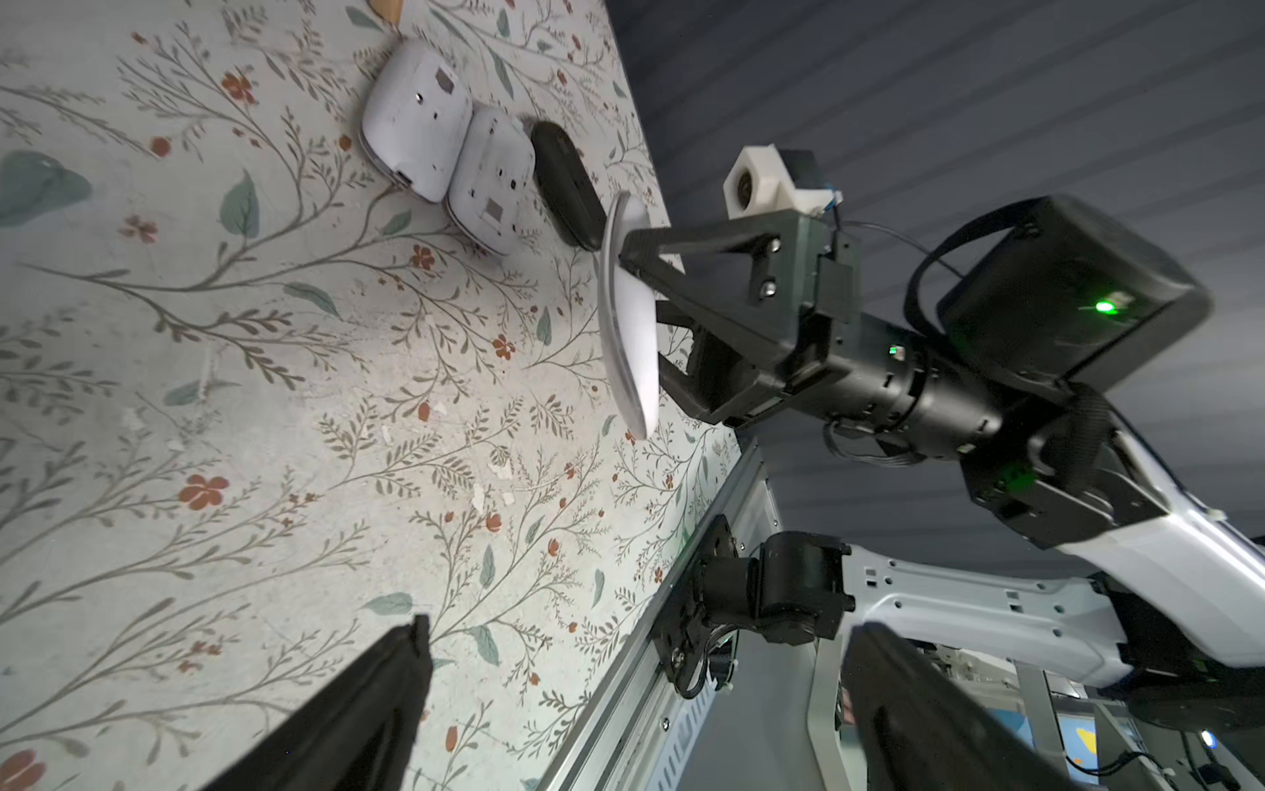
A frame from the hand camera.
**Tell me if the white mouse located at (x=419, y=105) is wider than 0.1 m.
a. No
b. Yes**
a

